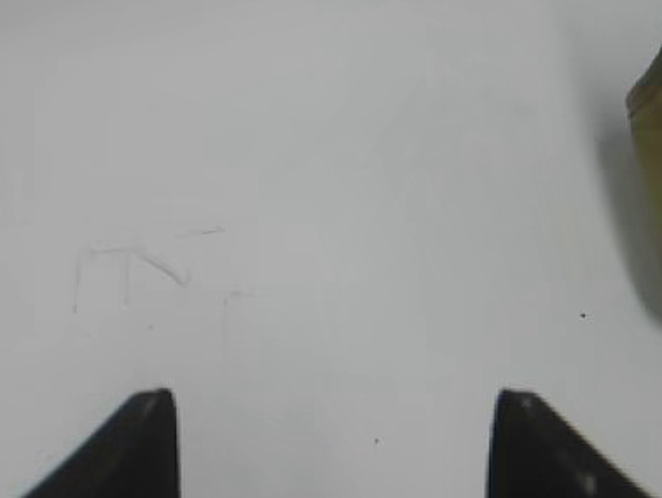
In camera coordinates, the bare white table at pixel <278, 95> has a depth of 19.6 inches.
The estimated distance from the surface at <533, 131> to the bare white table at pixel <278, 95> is 5.8 inches.
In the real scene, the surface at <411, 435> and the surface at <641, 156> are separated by 7.4 inches, point to point.
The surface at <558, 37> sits 20.9 inches from the camera.
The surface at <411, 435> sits 13.9 inches from the camera.
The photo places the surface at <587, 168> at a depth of 17.9 inches.
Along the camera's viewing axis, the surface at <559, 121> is 18.9 inches out.
